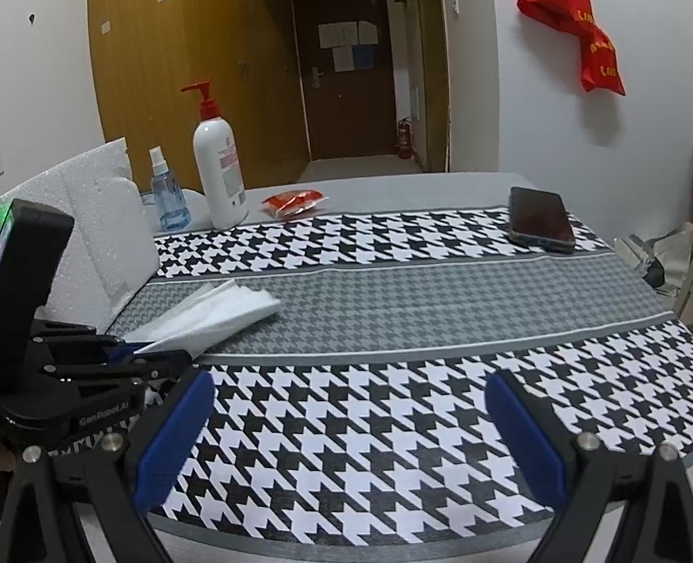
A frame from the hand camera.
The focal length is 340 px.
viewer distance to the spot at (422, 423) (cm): 17
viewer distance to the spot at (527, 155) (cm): 116
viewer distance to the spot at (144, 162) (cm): 137
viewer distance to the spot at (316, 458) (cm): 16
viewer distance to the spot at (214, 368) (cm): 22
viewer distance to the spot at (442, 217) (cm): 38
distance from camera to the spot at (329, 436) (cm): 17
